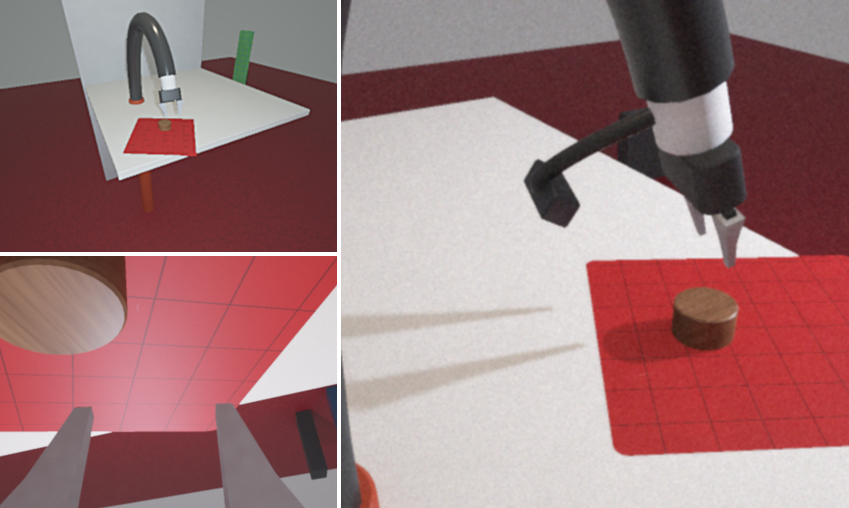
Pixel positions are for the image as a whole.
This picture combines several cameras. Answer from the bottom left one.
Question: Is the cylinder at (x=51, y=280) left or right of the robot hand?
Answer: Left, judging by the image.

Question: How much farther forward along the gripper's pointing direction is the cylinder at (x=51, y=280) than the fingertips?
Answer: 0.6 inches ahead.

